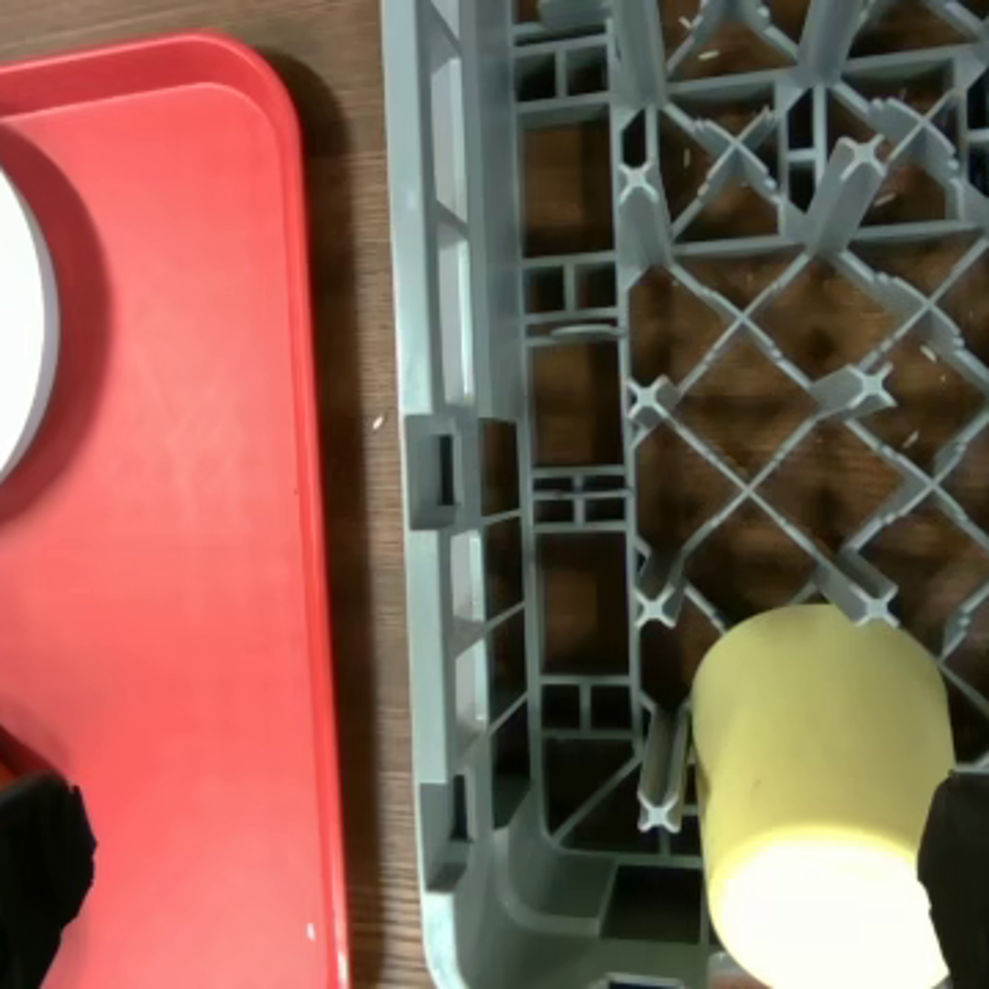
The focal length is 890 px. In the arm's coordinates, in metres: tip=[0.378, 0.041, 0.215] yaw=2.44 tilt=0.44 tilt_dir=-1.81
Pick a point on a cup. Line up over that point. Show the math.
Cup: at (811, 784)
Spot straight below the gripper: (628, 579)
Offset right in the picture ≈ 0.048 m
Offset up in the picture ≈ -0.035 m
Picture right, in the arm's axes = (cos(yaw), sin(yaw)) = (cos(2.44), sin(2.44)) = (-0.764, 0.645)
Picture up, in the arm's axes = (-sin(yaw), cos(yaw)) = (-0.645, -0.764)
Move = offset right · picture right + offset up · picture up = 0.048 · (-0.764, 0.645) + (-0.035) · (-0.645, -0.764) = (-0.014, 0.058) m
Goal = tip + move = (0.378, 0.041) + (-0.014, 0.058) = (0.364, 0.099) m
Length of the move = √((-0.014)² + 0.058²) = 0.060 m
Lined up already (within 0.02 m)? 0.060 ≥ 0.02, so no
